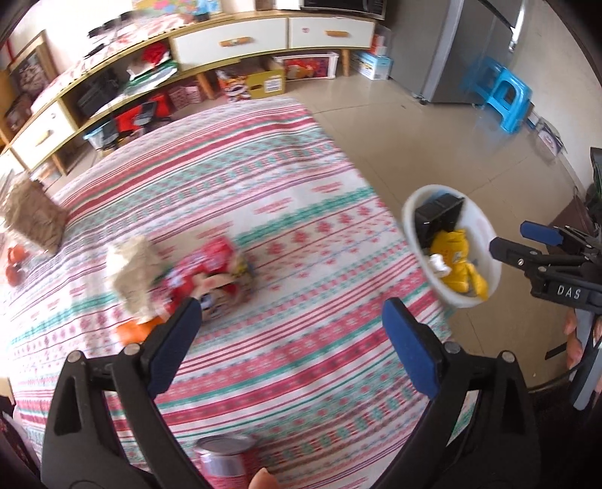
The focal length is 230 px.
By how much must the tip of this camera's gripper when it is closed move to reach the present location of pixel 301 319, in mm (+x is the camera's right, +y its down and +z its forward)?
(9, 40, 71)

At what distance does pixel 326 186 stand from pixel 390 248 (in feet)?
0.35

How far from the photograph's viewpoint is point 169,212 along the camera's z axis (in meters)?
0.25

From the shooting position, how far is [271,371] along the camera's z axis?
0.18 m

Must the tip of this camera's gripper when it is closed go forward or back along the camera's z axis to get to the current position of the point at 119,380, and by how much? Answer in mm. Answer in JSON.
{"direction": "back", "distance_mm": 83}

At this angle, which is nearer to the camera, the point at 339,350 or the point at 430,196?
the point at 339,350

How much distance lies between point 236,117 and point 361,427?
1.437ft

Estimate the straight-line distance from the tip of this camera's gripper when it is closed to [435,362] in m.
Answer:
0.09

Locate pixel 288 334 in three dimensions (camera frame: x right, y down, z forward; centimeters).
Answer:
(-0.2, 8.7, 19.5)

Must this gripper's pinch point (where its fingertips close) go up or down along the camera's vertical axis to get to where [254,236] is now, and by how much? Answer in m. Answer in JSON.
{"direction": "up", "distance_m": 0.035}

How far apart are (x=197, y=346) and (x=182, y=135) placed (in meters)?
0.31

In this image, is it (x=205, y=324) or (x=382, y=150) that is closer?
(x=205, y=324)

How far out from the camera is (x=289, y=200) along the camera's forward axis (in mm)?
260

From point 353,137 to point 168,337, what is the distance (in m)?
0.87

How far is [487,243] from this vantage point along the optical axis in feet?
0.90

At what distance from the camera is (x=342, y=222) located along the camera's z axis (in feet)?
0.82

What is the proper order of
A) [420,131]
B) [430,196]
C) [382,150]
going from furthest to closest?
[420,131] → [382,150] → [430,196]

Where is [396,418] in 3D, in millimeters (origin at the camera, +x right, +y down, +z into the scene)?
(99, 171, 151)

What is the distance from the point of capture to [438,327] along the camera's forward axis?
19.6 cm

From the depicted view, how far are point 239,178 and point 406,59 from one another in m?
1.30

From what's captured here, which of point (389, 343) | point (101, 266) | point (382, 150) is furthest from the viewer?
point (382, 150)

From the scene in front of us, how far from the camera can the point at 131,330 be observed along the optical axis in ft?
0.56

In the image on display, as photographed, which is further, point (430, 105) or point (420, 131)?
point (430, 105)

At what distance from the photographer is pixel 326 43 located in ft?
2.67

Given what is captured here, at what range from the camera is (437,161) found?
76.3 centimetres

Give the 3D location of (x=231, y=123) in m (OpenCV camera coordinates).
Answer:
(-0.093, -0.179, 0.326)

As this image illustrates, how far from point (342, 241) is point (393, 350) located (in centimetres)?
12.4
